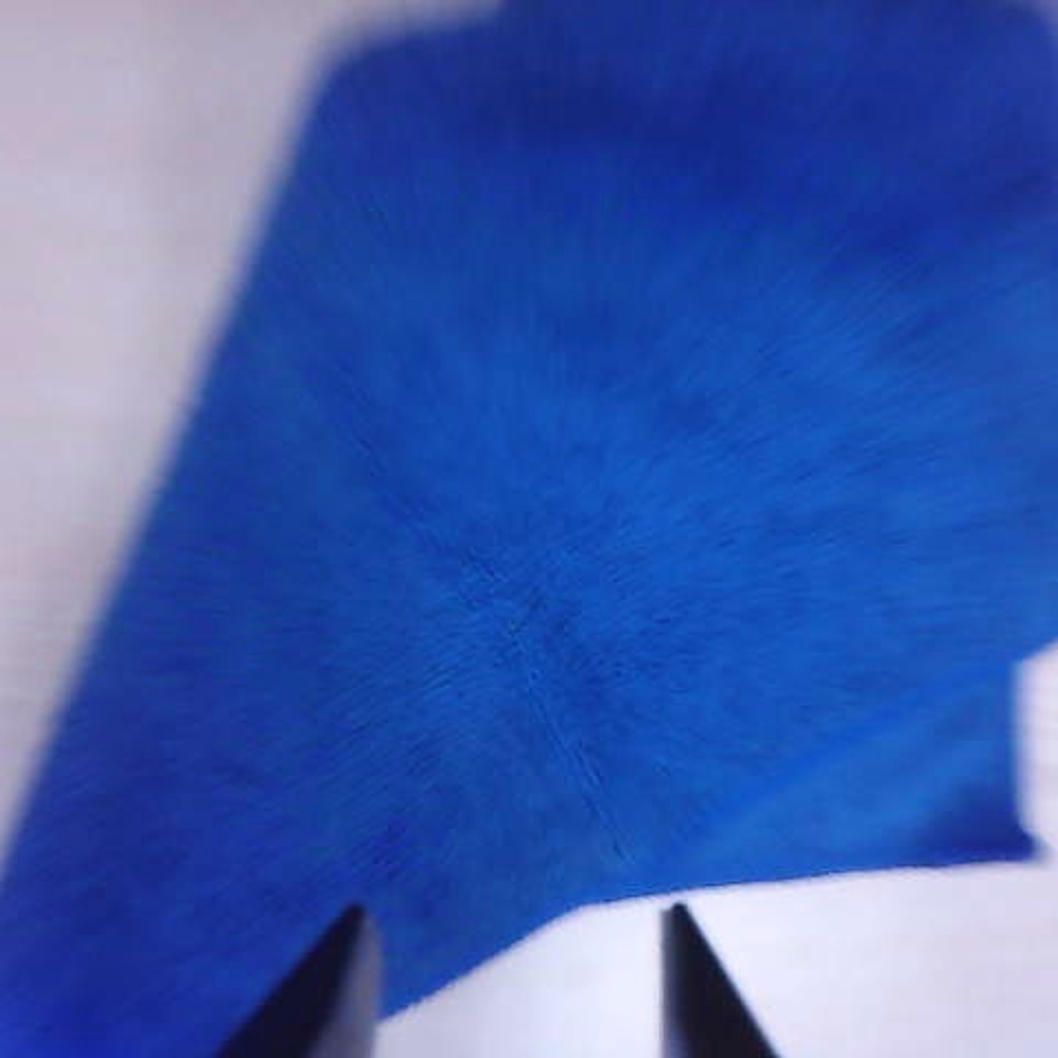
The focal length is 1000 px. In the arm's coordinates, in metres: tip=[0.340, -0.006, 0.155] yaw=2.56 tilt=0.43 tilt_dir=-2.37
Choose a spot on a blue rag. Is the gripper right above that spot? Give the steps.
Blue rag: pixel (671, 424)
Going straight down, the gripper lands at: (523, 627)
Error right in the picture ~ 0.031 m
Error up in the picture ~ 0.043 m
Picture right, in the arm's axes = (cos(yaw), sin(yaw)) = (cos(2.56), sin(2.56)) = (-0.836, 0.549)
Picture up, in the arm's axes = (-sin(yaw), cos(yaw)) = (-0.549, -0.836)
Move = error right * picture right + error up * picture up = 0.031 * (-0.836, 0.549) + 0.043 * (-0.549, -0.836) = (-0.050, -0.019) m
Target = tip + move = (0.340, -0.006) + (-0.050, -0.019) = (0.290, -0.025) m
Length of the move = sqrt((-0.050)**2 + (-0.019)**2) = 0.053 m
Lined up (within 0.02 m)? 0.053 >= 0.02, so no
